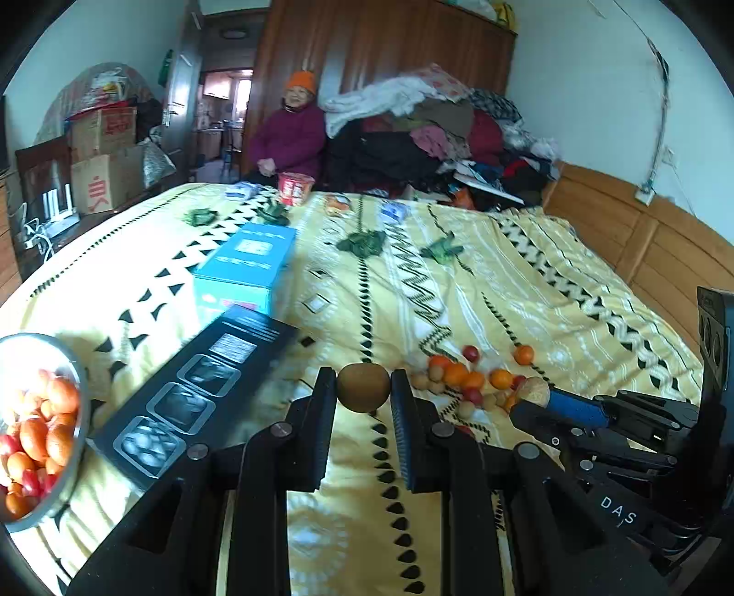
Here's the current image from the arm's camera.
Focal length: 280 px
please estimate depth for the surface at (397, 106)
Close to 1.299m.
please estimate depth for the surface at (369, 117)
Close to 1.325m.
please estimate depth for the surface at (176, 478)
Close to 0.050m.
please estimate depth for the surface at (557, 300)
Close to 0.663m.
please estimate depth for the surface at (510, 220)
Close to 1.078m.
please estimate depth for the surface at (202, 108)
Close to 3.393m.
